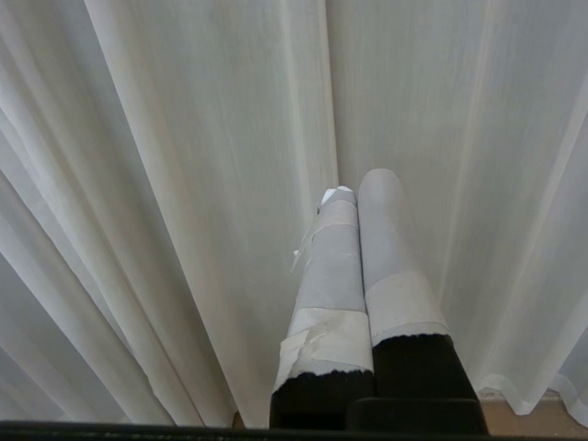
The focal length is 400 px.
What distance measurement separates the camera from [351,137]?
1.656 feet

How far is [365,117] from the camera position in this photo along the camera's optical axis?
48.5 cm

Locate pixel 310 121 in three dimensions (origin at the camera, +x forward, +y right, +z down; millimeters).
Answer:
(484, 21, -121)

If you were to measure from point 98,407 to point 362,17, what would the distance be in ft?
2.809

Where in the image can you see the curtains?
(206, 154)

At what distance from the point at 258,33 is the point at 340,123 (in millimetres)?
142

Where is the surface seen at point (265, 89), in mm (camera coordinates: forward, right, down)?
(463, -32, -152)

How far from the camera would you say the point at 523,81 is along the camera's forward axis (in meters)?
0.416

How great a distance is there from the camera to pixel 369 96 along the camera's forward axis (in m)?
0.467

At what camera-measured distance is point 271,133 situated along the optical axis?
0.499 meters

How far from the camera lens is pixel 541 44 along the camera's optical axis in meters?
0.390

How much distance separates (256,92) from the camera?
1.528ft

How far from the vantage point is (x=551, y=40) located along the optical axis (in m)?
0.385
